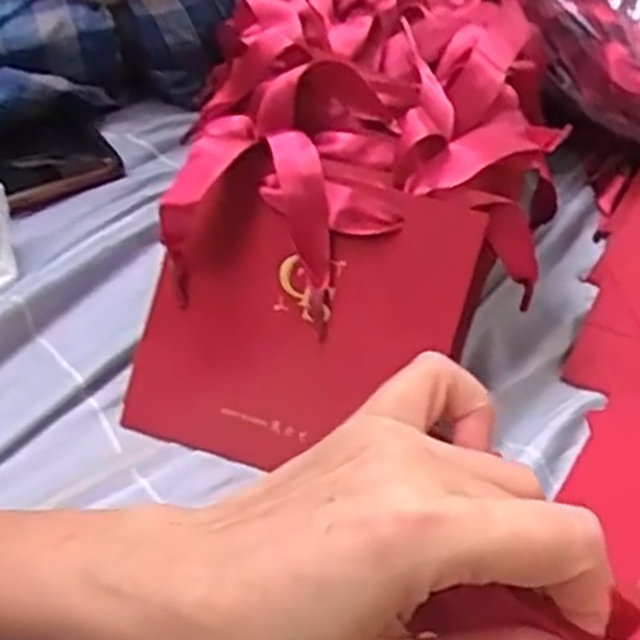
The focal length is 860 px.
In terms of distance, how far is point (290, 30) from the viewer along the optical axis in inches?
17.83

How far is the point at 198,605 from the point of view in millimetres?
211

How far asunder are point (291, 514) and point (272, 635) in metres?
0.030

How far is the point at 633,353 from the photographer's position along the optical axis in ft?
1.513

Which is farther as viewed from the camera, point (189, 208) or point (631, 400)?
point (631, 400)

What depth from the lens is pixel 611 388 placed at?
0.450 metres

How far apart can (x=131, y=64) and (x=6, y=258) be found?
0.602ft

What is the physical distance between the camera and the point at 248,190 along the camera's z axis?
39.6cm

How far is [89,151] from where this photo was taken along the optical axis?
1.844ft

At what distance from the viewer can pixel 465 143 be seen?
41.0 centimetres

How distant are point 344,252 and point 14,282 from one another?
181 millimetres

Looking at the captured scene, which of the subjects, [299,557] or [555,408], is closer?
[299,557]

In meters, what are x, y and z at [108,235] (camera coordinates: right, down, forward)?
(-0.123, -0.049, 0.498)

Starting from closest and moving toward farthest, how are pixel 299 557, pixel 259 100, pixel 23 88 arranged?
pixel 299 557
pixel 259 100
pixel 23 88

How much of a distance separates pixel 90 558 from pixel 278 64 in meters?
0.282

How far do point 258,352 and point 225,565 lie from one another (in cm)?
19.7

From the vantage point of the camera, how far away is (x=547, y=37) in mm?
537

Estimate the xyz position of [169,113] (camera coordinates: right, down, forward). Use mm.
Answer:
(-102, -138, 585)

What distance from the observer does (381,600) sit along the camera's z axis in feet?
0.644

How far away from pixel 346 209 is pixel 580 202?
0.228 meters

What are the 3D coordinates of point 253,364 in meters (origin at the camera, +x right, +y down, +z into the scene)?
(-0.031, 0.021, 0.405)

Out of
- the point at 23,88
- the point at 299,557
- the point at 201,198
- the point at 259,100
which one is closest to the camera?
the point at 299,557

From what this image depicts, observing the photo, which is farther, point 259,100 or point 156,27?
point 156,27
